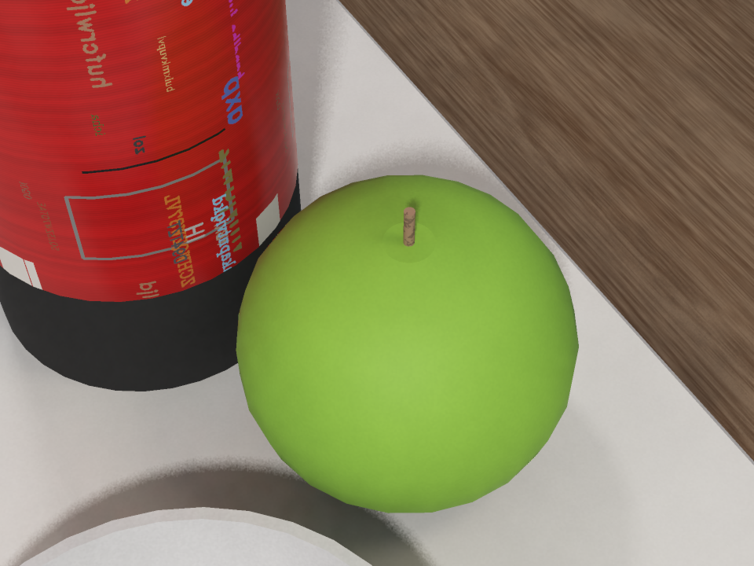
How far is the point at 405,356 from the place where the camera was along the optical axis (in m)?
0.28

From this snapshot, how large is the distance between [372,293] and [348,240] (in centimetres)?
1.5

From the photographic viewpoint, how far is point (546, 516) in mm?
329

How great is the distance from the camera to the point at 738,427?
1.44 meters

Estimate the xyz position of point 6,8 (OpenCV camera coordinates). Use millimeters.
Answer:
(-71, -52, 250)

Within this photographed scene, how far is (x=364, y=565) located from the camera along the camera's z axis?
0.948 ft

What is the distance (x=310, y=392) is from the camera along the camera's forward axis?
0.28m

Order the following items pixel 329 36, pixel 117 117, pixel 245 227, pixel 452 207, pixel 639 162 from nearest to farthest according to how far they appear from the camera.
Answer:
pixel 117 117 < pixel 452 207 < pixel 245 227 < pixel 329 36 < pixel 639 162

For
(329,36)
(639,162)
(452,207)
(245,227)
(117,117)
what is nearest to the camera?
(117,117)

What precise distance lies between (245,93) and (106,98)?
3.5 centimetres

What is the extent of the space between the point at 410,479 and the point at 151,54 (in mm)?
107

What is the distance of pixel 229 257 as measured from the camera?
325mm

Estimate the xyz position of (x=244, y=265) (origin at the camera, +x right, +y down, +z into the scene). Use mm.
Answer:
(-34, -4, 332)

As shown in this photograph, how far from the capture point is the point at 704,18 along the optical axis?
73.25 inches

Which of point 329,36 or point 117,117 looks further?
point 329,36

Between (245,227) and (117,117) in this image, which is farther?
(245,227)

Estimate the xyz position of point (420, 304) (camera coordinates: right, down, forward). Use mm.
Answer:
(9, 5, 279)

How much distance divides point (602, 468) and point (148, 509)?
117mm

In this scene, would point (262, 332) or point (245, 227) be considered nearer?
point (262, 332)

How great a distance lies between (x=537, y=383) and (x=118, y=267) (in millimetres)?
103

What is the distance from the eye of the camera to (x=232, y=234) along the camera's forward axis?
320 mm

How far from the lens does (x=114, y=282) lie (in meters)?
0.32

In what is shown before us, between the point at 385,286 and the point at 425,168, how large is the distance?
129 millimetres
